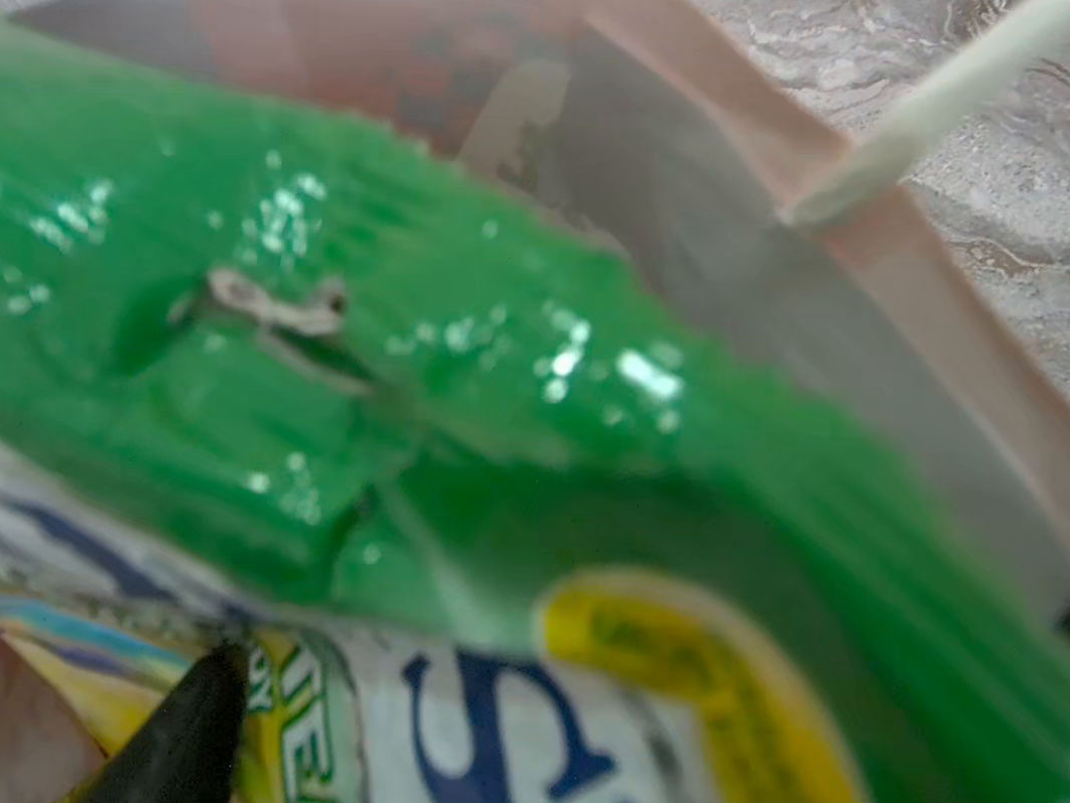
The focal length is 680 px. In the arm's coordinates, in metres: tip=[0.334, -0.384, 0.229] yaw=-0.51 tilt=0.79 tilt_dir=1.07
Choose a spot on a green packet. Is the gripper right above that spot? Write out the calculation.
Green packet: at (800, 720)
Going straight down, the gripper lands at: (455, 594)
Offset right in the image ≈ 0.029 m
Offset up in the image ≈ 0.006 m (as if seen from straight overhead; perspective puts the point's pixel below the landing spot)
Image right, in the arm's axes = (cos(yaw), sin(yaw)) = (cos(-0.51), sin(-0.51)) = (0.873, -0.488)
Image up, in the arm's axes = (-sin(yaw), cos(yaw)) = (0.488, 0.873)
Move = offset right × image right + offset up × image up = 0.029 × (0.873, -0.488) + 0.006 × (0.488, 0.873) = (0.028, -0.009) m
New position = tip + move = (0.334, -0.384) + (0.028, -0.009) = (0.362, -0.393) m
Distance to move = √(0.028² + (-0.009)²) = 0.029 m
Lined up (within 0.02 m)? 0.029 ≥ 0.02, so no
